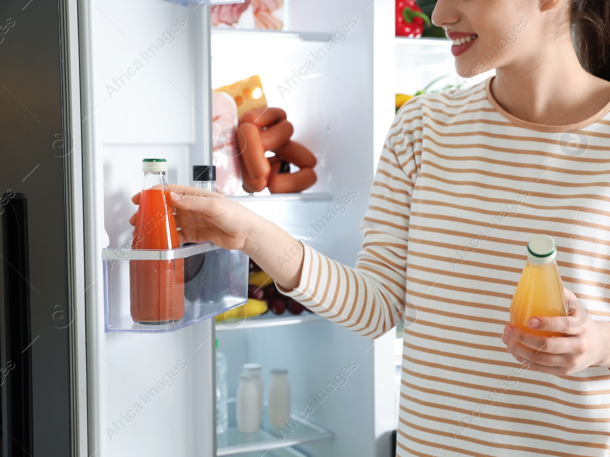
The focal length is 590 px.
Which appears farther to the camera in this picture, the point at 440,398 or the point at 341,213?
the point at 341,213

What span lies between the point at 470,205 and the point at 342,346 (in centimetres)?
87

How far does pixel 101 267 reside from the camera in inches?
29.9

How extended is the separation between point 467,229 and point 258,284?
881 mm

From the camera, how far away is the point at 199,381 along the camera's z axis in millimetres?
930

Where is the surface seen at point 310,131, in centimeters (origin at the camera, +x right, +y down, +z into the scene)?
(2, -30, 180)

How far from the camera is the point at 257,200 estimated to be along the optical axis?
4.96 ft

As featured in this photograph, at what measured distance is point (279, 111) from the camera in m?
1.64

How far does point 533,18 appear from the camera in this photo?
2.79 ft

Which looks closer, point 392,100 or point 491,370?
point 491,370

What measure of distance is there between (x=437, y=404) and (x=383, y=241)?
264 mm

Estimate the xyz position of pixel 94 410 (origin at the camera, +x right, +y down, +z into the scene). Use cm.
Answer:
(-27, 23, 77)

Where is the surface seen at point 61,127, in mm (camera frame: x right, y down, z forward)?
(-294, -122, 722)

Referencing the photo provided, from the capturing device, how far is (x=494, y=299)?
0.86m

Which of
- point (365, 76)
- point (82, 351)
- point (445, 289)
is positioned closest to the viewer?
point (82, 351)

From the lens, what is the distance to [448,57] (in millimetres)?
1883

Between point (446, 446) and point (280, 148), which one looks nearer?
point (446, 446)

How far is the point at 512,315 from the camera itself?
2.35 feet

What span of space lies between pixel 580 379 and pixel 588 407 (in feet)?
0.13

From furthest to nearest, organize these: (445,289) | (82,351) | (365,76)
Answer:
(365,76) > (445,289) > (82,351)

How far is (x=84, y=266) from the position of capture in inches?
29.5

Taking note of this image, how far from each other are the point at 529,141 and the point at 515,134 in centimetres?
3

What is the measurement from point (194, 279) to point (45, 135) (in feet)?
0.87
